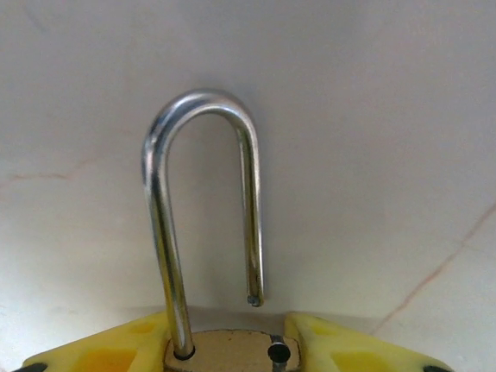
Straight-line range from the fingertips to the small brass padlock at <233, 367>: 2.3 centimeters.
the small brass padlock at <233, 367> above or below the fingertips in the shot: Below.
